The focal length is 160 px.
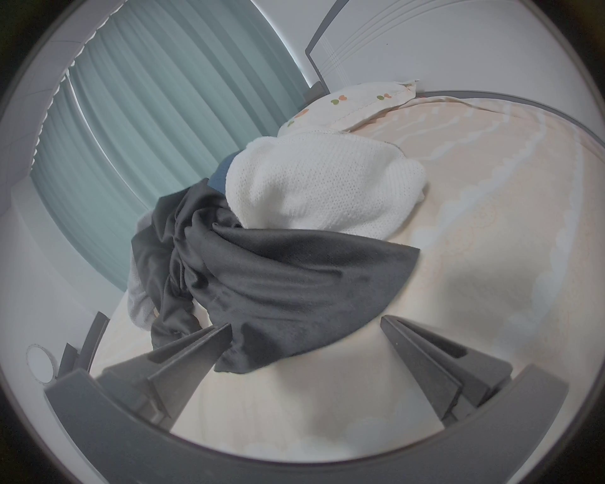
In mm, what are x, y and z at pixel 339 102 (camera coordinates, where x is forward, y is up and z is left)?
(343, 369, -99)

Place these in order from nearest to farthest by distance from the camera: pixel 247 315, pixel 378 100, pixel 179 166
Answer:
pixel 247 315
pixel 378 100
pixel 179 166

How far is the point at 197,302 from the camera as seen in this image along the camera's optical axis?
17.3 cm

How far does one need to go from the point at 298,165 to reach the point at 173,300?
0.626 ft

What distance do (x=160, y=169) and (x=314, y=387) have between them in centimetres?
164.0

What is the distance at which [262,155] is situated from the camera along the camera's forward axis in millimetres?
105

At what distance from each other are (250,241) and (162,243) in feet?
0.595

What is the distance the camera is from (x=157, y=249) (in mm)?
187

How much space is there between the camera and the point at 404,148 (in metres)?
0.175

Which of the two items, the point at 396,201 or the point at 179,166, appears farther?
the point at 179,166

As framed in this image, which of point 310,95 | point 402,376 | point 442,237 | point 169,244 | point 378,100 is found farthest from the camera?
point 310,95

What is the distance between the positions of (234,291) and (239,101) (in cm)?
139.1

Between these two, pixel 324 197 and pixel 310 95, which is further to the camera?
pixel 310 95

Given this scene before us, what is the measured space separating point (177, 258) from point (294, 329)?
17.3cm

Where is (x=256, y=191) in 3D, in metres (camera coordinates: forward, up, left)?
(0.100, 0.033, 0.029)

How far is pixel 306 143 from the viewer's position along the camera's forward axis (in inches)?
4.21

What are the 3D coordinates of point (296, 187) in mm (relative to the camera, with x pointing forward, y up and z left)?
(100, 35, 4)

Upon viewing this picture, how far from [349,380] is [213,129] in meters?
1.456

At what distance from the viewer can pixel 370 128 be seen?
30.5cm

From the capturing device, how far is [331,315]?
0.270 feet

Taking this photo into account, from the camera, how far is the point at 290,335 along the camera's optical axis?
3.34 inches

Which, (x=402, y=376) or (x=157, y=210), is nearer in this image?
(x=402, y=376)

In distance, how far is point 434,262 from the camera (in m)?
0.076
